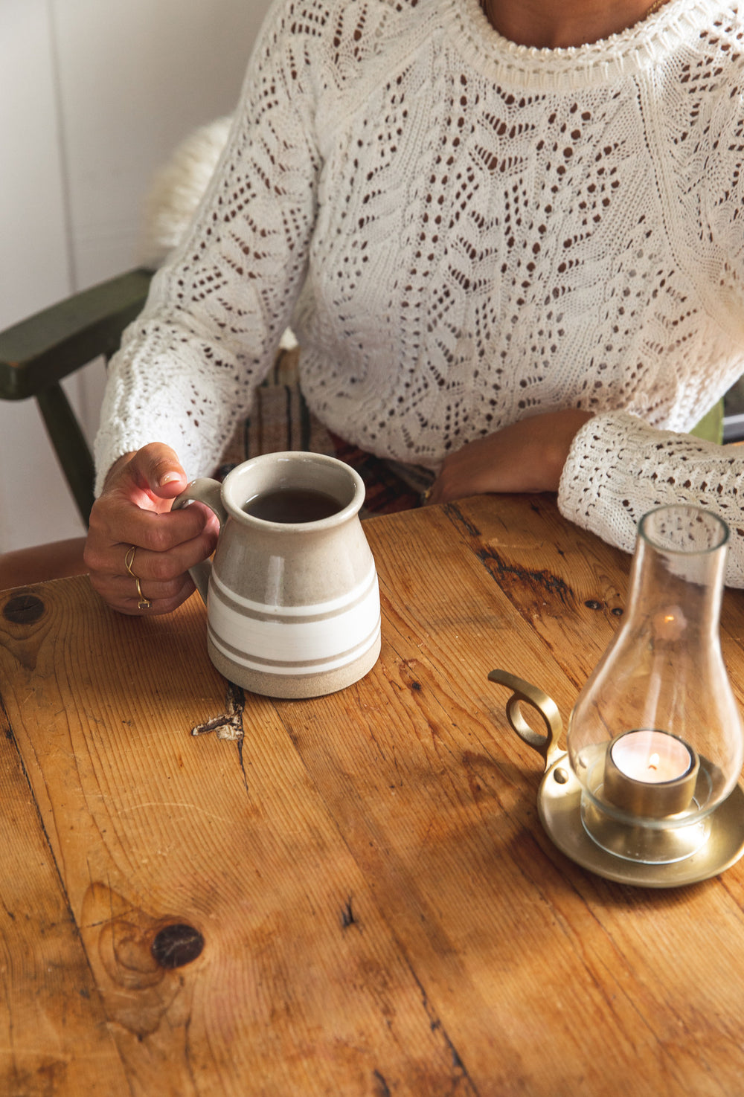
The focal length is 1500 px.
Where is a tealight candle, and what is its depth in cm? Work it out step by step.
Location: (649, 773)
Edge pixels: (605, 764), (695, 781)
Size in pixels = √((695 - 605)² + (781 - 764)²) = 92 px
Real size ≈ 4.1 cm
Depth = focal length × real size / size in pixels = 1500 × 4.1 / 92 = 66.8 cm
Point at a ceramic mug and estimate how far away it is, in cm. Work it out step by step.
Location: (290, 575)
Edge pixels: (274, 454), (303, 695)
Size in pixels = √((303 - 274)² + (695 - 454)²) = 243 px
Real size ≈ 11.8 cm
Depth = focal length × real size / size in pixels = 1500 × 11.8 / 243 = 72.8 cm
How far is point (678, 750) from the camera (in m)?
0.672
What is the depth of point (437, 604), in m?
0.809
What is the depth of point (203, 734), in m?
0.730
